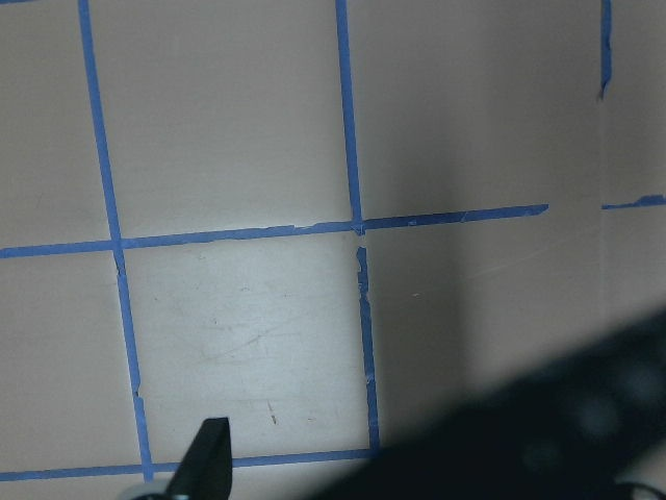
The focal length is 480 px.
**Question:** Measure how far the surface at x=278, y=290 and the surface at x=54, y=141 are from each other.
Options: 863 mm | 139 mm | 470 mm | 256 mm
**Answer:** 256 mm

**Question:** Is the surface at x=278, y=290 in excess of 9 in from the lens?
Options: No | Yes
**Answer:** Yes

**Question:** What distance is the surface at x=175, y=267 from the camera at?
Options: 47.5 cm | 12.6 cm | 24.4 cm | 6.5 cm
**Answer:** 47.5 cm

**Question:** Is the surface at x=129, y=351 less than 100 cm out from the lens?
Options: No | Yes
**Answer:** Yes

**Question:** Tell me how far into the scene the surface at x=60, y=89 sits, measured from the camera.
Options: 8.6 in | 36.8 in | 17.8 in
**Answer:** 17.8 in

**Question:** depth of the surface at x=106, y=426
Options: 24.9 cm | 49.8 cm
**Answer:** 49.8 cm

